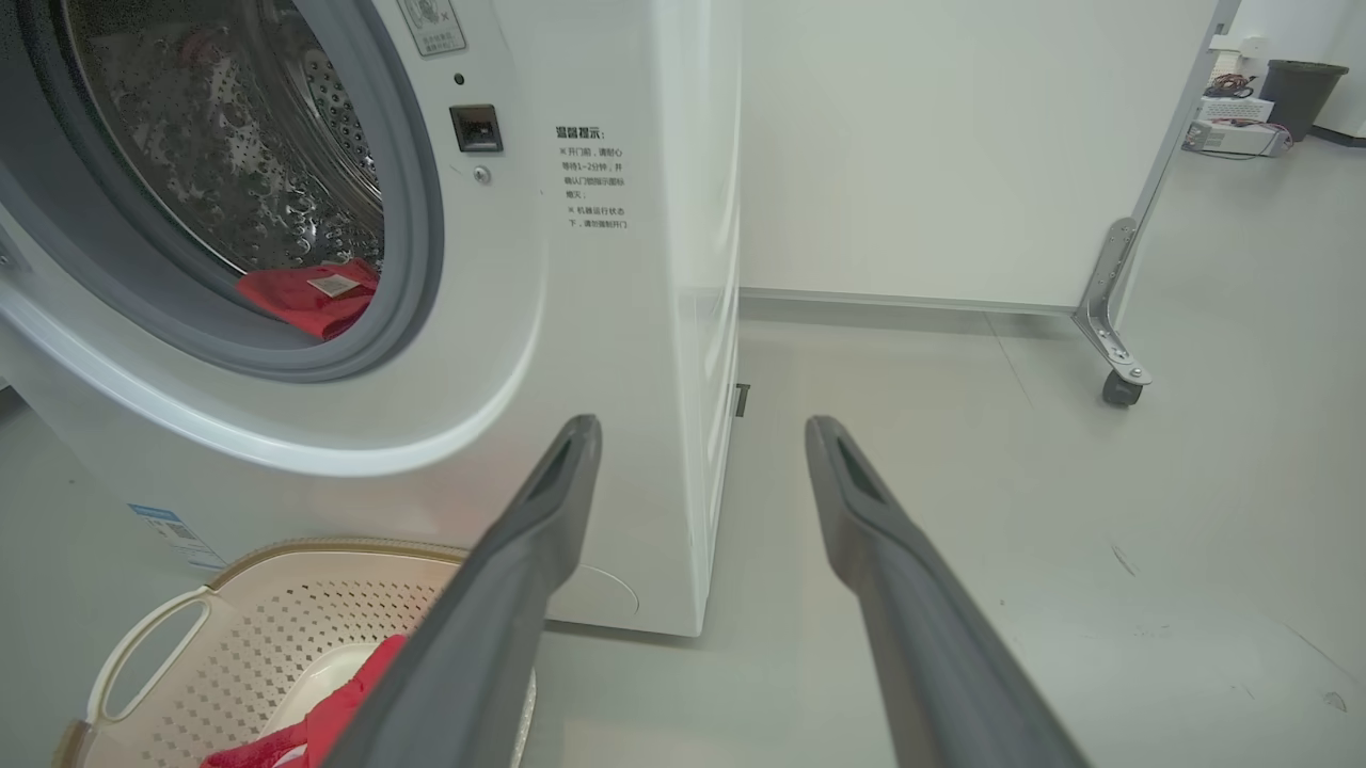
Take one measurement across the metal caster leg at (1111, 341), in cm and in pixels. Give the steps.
Physical size: about 22.8 cm
Opposite edges: (1102, 244), (1117, 405)
Size in the image = sqrt((1117 - 1102)^2 + (405 - 244)^2) = 162 px
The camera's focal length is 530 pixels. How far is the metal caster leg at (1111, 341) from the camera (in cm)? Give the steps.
Distance = focal length * physical size / size in the image = 530 * 22.8 / 162 = 74.6 cm
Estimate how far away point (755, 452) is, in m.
0.668
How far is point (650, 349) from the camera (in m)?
0.272
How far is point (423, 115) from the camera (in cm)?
23.4
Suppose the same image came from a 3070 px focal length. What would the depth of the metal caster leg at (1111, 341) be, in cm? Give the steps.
Distance = focal length * physical size / size in the image = 3070 * 22.8 / 162 = 432.1 cm
